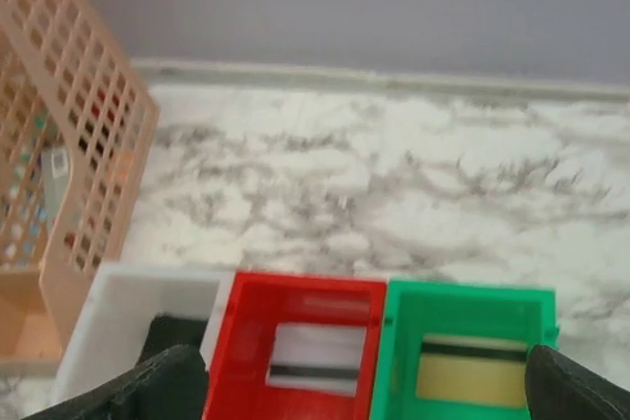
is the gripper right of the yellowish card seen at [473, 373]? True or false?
False
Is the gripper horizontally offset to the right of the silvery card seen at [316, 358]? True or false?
True
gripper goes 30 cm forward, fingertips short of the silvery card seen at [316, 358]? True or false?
False
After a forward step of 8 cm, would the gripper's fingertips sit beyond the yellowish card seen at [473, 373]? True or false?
False
